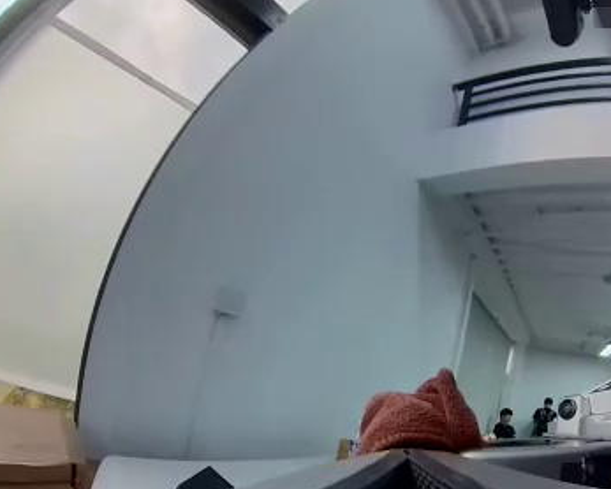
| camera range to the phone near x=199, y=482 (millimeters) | 404 |
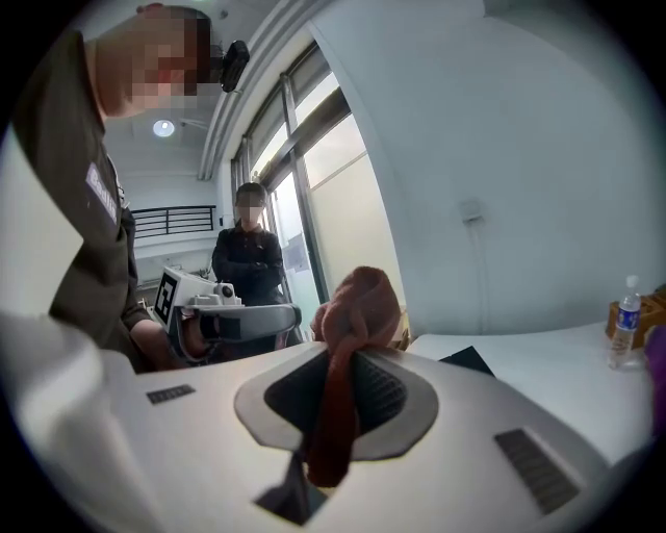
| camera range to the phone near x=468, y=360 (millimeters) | 281 |
